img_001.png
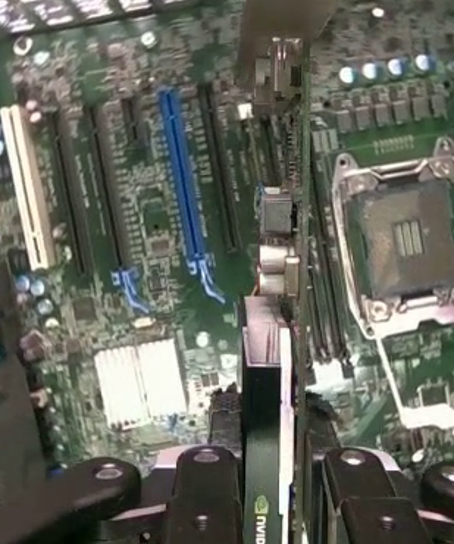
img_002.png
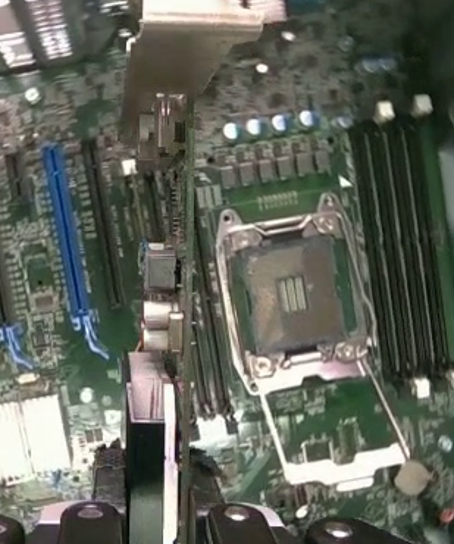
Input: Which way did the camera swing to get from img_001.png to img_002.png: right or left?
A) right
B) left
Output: A)
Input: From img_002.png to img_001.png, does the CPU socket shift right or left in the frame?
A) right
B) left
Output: A)
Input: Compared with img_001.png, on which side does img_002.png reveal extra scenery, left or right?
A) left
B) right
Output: B)
